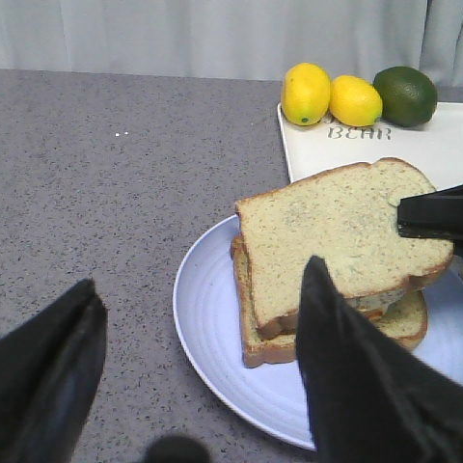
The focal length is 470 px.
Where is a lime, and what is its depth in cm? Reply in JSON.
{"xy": [408, 92], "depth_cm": 58.0}
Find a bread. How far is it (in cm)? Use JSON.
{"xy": [336, 214], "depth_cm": 35.1}
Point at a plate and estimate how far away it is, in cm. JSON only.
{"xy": [264, 394], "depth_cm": 32.2}
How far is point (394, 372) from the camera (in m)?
0.078
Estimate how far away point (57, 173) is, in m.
0.517
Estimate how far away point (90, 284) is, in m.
0.120
